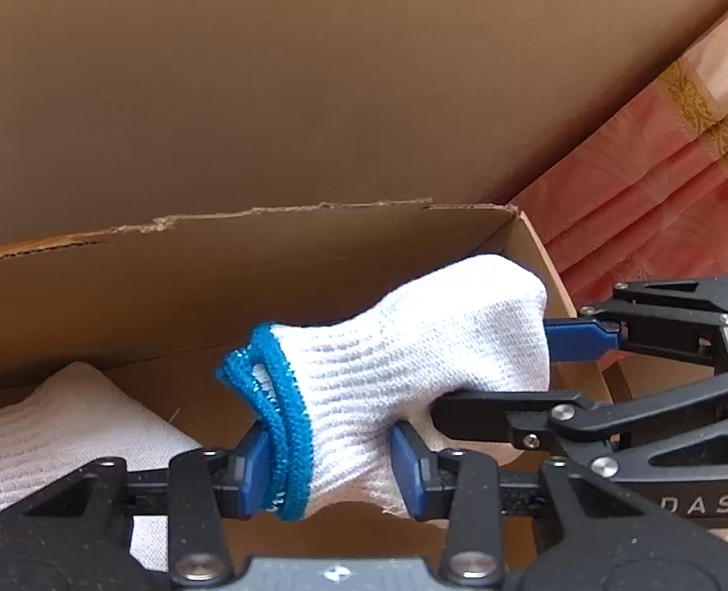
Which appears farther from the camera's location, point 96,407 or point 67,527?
point 96,407

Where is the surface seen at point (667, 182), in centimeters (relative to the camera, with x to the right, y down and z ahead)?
(49.7, -19.0, 62.5)

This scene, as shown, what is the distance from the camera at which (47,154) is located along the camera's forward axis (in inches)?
13.18

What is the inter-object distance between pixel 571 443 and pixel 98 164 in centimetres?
44.3

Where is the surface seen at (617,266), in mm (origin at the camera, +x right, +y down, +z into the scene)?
(523, -64, 853)

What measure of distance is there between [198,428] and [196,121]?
1.015 feet

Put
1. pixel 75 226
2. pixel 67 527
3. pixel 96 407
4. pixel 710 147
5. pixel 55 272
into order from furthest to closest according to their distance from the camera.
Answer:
pixel 710 147, pixel 75 226, pixel 96 407, pixel 55 272, pixel 67 527

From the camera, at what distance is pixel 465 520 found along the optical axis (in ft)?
0.235

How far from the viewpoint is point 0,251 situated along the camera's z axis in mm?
107

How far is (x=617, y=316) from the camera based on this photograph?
0.174 metres

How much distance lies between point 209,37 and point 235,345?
0.256 meters

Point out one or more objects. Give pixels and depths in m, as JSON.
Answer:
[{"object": "open cardboard box", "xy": [155, 288], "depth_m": 0.160}, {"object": "pink curtain", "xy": [685, 151], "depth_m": 0.574}, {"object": "blue cuff", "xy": [293, 420], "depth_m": 0.134}]

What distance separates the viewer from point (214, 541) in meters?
0.063

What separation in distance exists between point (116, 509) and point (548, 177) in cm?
80.9

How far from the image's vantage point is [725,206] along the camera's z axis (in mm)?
665

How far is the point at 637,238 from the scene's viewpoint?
29.87 inches

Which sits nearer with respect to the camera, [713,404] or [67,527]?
[67,527]

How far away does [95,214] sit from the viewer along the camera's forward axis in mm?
443
